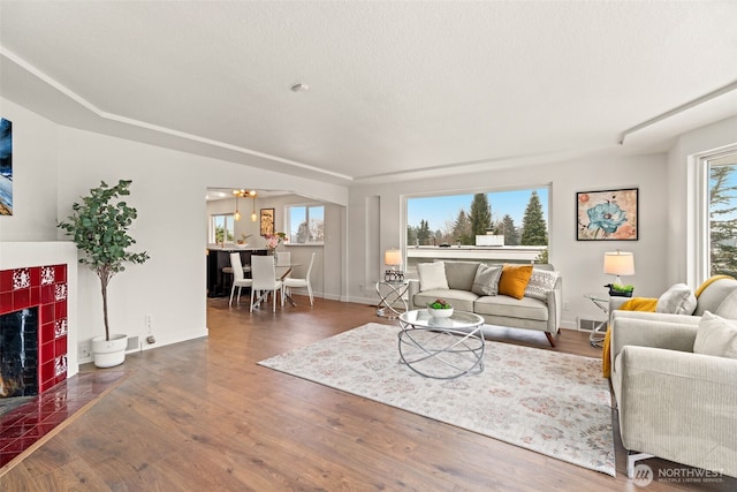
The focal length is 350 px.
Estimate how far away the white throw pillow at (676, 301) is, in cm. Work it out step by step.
Endpoints: (657, 301), (697, 301)
Physical size ≈ 31.3 cm
Size in the image = 697 - 657 = 40 px
Distance = focal length × physical size / size in the image = 350 × 31.3 / 40 = 273.9 cm
